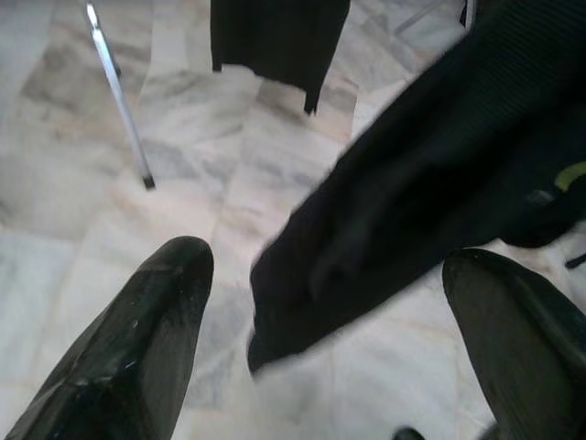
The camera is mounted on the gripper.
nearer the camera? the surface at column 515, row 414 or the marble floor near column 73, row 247 surface at column 515, row 414
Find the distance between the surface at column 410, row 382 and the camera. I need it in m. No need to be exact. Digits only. 0.78
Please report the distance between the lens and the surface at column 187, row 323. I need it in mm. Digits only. 78
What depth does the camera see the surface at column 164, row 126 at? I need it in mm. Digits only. 1008
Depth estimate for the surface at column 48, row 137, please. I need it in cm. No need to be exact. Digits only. 93
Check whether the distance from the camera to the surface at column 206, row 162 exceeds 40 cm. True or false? True
